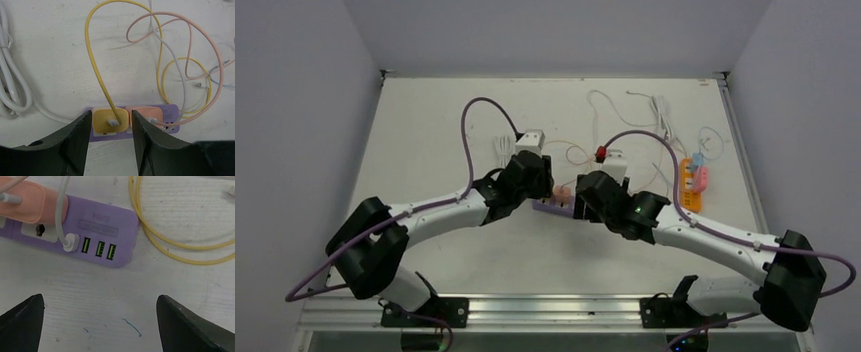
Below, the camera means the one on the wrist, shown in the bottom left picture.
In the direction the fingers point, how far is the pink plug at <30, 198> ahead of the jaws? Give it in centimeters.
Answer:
7.1 cm.
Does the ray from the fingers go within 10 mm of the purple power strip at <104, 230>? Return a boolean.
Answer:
False
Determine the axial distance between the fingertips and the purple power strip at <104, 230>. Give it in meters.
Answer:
0.083 m.
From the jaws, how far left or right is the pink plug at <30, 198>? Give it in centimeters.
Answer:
4.6 cm left.
